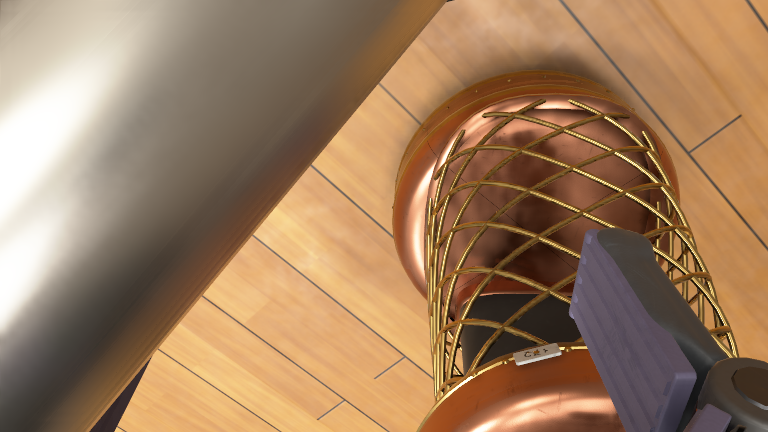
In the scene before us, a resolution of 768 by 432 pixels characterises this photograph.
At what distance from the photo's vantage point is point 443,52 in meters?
1.142

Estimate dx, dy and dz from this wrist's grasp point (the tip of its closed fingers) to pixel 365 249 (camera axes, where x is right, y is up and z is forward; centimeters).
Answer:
(-4.1, -6.7, 124.2)

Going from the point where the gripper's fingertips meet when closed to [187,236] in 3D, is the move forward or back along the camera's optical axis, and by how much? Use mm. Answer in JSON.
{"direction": "back", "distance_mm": 81}

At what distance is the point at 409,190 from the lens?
1.091m

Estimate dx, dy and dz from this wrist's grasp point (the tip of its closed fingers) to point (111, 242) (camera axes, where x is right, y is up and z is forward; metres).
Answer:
(-0.021, 0.011, -0.085)

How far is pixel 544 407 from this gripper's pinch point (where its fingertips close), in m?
0.439

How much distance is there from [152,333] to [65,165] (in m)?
0.020

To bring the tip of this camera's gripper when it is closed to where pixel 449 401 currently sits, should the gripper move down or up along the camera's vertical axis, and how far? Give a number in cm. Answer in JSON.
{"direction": "down", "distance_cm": 17.5}

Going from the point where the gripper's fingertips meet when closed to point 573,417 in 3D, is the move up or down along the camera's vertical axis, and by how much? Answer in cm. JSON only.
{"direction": "down", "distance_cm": 16.8}

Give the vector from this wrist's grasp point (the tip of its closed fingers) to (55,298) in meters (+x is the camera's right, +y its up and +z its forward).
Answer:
(-0.025, 0.006, -0.087)

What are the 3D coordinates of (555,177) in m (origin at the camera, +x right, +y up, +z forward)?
(0.253, 0.057, 0.847)

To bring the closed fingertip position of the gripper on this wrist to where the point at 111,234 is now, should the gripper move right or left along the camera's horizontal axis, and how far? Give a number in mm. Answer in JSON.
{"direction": "left", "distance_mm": 21}

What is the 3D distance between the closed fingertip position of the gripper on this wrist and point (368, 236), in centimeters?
122.5

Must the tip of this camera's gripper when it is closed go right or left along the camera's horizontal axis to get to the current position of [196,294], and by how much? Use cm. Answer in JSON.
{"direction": "left", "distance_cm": 1.7}

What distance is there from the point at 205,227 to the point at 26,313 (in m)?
0.016

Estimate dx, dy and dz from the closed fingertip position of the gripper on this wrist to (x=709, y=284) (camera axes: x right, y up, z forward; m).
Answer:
(0.454, -0.082, 0.659)

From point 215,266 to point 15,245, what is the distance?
0.019m

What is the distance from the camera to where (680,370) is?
0.303 ft

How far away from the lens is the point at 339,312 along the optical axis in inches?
58.09

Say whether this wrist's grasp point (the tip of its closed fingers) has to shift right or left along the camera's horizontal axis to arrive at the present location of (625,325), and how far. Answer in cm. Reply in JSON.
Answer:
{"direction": "right", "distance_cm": 4.9}
